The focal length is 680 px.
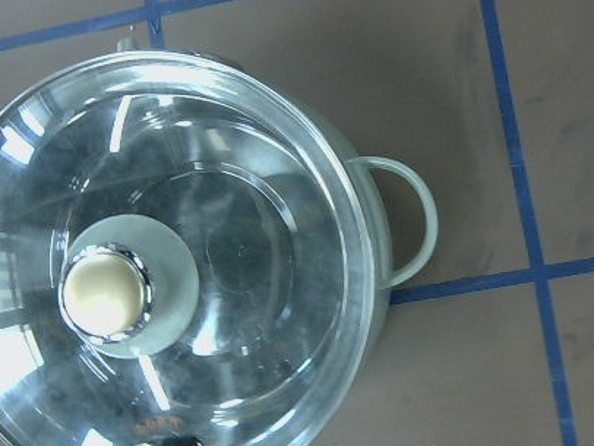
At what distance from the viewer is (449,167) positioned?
466mm

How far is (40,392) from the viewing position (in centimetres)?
39.9

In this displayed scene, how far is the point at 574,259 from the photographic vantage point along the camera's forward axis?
453mm

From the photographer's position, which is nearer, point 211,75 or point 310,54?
point 211,75

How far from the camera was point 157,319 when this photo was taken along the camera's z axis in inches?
12.47

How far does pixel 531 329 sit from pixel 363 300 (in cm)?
17.0

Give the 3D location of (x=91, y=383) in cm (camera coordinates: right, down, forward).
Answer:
(-11.9, 9.3, 41.0)

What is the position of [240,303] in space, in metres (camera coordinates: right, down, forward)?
(-0.036, 0.052, 0.447)

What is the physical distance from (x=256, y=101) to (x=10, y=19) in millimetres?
267

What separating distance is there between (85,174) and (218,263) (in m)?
0.101

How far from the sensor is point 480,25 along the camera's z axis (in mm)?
458

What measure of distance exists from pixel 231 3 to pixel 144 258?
0.804 feet

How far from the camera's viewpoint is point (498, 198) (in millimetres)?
461

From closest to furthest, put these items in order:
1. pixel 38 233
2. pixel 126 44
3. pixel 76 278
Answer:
pixel 76 278, pixel 38 233, pixel 126 44

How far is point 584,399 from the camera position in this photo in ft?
1.492

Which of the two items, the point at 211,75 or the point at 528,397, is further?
the point at 528,397

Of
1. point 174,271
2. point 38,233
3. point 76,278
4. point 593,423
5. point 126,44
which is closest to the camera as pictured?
point 76,278

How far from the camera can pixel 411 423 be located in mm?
478

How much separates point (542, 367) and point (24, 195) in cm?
35.2

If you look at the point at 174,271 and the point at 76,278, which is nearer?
the point at 76,278

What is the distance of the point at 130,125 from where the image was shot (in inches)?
16.42

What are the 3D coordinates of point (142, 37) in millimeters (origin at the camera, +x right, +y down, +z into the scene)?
(-113, -137, 505)

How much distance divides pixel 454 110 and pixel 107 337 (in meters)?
0.279
